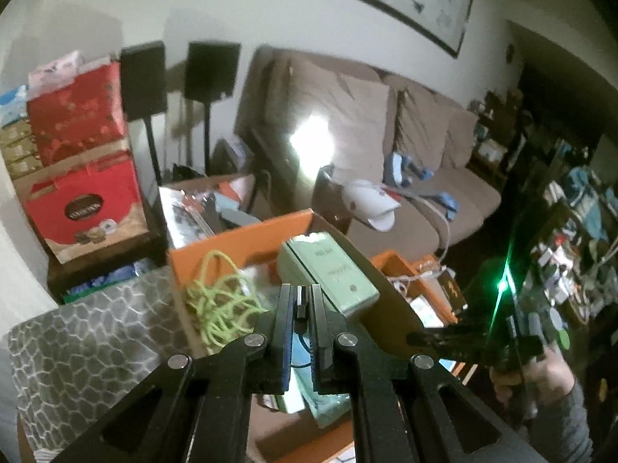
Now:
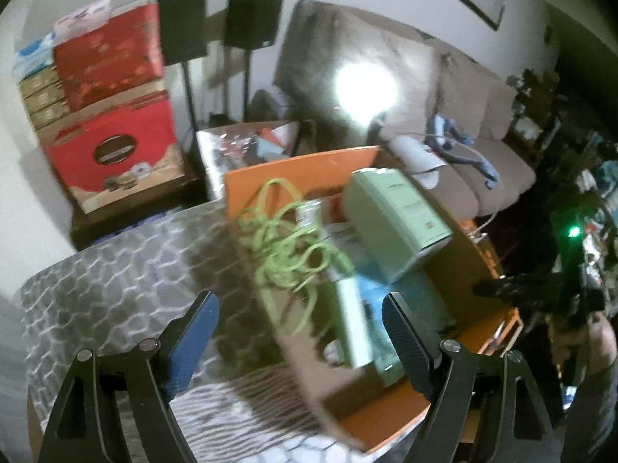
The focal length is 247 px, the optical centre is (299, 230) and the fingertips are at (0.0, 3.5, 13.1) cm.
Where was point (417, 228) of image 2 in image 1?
[341, 292]
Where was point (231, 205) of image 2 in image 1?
[179, 274]
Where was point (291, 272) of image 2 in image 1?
[232, 332]
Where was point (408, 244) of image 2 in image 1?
[331, 307]
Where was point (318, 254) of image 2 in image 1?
[253, 317]
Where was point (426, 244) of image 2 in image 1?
[349, 306]
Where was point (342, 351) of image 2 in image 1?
[274, 401]
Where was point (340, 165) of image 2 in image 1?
[277, 233]
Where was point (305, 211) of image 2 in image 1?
[244, 277]
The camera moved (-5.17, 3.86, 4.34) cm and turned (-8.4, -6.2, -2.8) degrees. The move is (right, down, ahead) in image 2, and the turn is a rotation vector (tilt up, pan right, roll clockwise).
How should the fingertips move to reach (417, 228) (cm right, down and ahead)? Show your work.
Same point in image 1: (341, 292)
Lens distortion: too large to triangulate
Depth ≈ 24.7 cm
Right of the camera ≈ 12.9 cm
Down from the camera ≈ -0.2 cm
Offset = (right, down, depth) − fingertips = (12.9, -0.2, 24.7) − (0.0, 3.5, 13.1) = (12.9, -3.7, 11.6) cm
Between the fingers? no
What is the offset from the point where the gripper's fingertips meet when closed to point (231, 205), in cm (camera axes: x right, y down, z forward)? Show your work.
Same point in image 1: (179, 274)
Lens distortion: too large to triangulate
Depth ≈ 29.4 cm
Right of the camera ≈ -8.3 cm
Down from the camera ≈ -3.0 cm
Offset = (right, down, depth) − fingertips = (-8.3, -3.0, 29.4) − (0.0, 3.5, 13.1) = (-8.3, -6.5, 16.3) cm
Between the fingers? no
